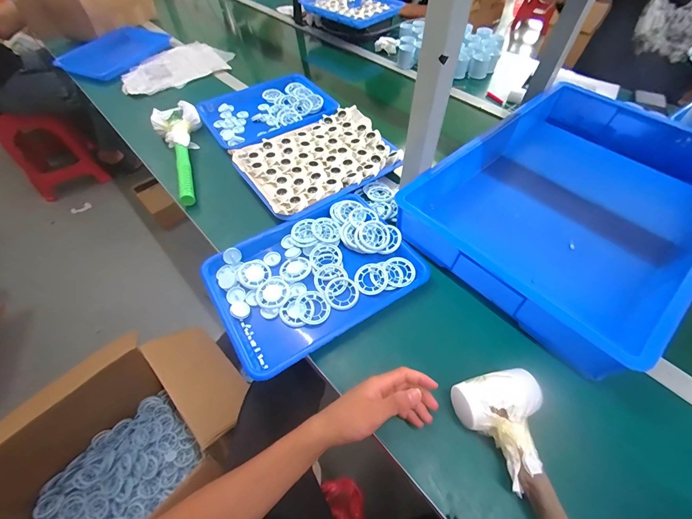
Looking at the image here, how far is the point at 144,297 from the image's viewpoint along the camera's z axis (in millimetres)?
1490

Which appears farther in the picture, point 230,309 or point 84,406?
point 84,406

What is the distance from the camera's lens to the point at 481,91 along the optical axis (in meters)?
1.024

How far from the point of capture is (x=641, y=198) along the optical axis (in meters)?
0.699

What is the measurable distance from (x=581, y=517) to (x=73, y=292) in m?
1.874

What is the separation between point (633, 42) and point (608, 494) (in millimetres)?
1270

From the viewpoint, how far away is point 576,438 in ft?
1.680

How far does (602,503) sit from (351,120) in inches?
34.08

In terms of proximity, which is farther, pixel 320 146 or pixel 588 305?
pixel 320 146

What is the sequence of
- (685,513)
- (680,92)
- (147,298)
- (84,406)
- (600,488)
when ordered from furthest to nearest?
(147,298) → (680,92) → (84,406) → (600,488) → (685,513)

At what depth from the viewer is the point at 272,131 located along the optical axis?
0.816m

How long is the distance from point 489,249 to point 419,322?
0.208 m

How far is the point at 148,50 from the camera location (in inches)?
45.09

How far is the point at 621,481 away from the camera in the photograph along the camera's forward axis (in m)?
0.446

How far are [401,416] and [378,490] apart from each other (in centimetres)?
81.2

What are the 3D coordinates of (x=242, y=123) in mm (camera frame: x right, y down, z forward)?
(-283, -371, 856)

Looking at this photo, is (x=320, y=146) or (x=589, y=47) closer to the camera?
(x=320, y=146)

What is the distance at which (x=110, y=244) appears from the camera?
153.0cm

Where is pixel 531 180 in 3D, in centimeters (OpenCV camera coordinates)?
(43.7, -18.5, 73.2)

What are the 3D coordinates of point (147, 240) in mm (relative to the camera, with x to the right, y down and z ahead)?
(-999, -97, 1576)

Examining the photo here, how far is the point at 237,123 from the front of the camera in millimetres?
851

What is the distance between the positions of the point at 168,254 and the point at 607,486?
171.9cm

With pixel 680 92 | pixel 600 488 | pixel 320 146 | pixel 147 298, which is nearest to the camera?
pixel 600 488
